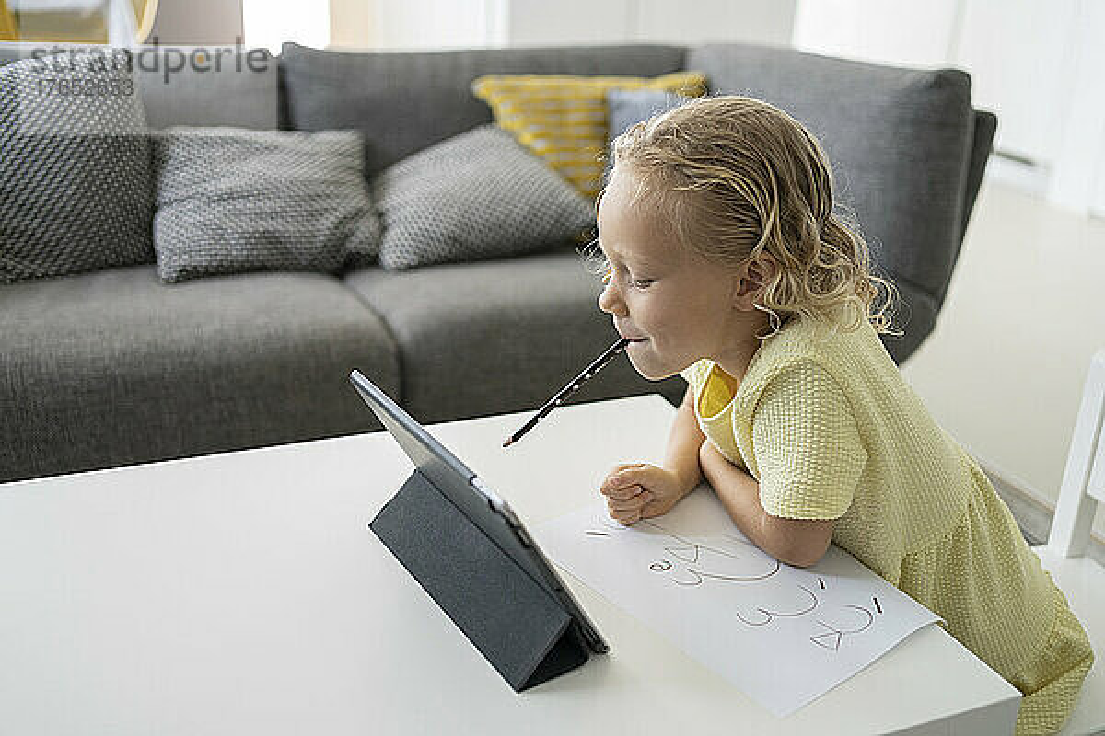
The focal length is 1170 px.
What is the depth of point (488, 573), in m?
0.950
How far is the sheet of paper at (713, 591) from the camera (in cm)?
99.1
